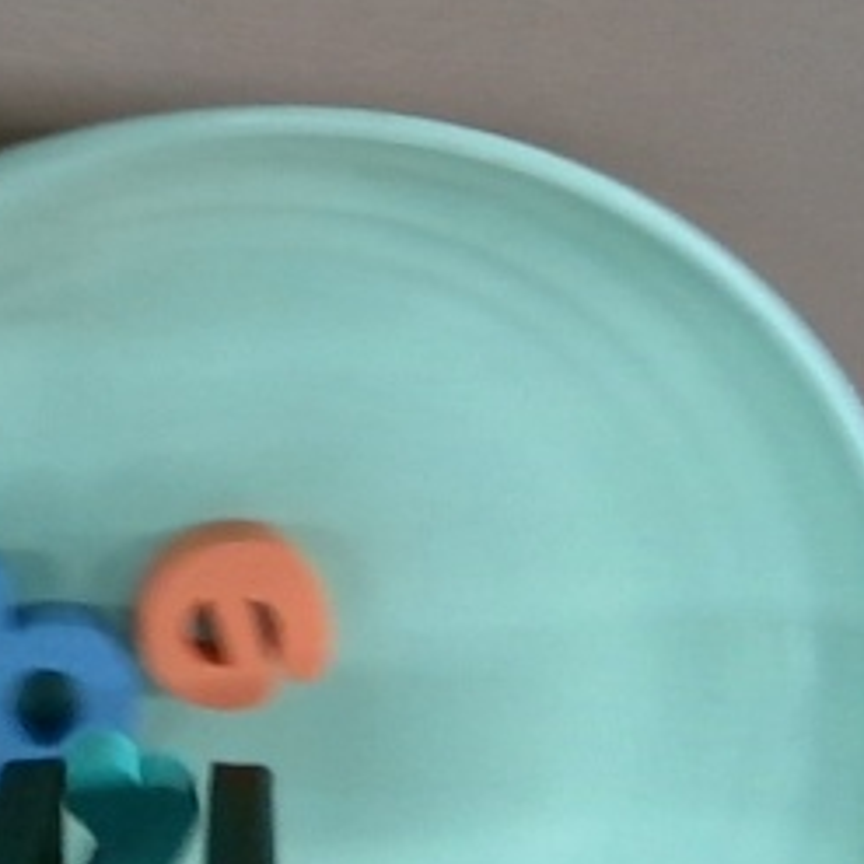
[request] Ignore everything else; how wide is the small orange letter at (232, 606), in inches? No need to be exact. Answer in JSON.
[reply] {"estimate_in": 1}
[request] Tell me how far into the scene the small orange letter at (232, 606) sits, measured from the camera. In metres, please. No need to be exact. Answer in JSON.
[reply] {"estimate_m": 0.18}
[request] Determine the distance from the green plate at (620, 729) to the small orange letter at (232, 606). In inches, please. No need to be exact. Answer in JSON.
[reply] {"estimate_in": 3}
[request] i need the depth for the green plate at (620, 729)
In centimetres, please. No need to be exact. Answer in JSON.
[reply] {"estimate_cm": 20}
